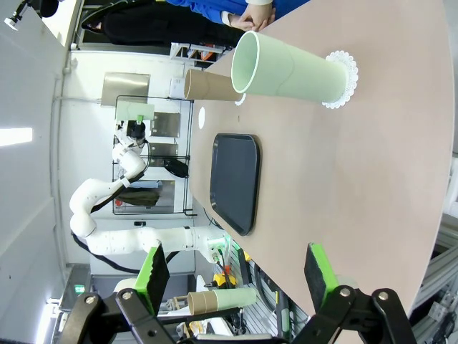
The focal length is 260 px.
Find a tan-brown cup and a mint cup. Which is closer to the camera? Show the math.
Tan-brown cup: at (202, 85), depth: about 64.7 cm
Mint cup: at (269, 67), depth: about 29.4 cm
Compare the depths: 29.4 < 64.7
Closer: mint cup
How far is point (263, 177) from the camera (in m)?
0.598
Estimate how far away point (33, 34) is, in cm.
209.2
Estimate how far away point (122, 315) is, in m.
0.091
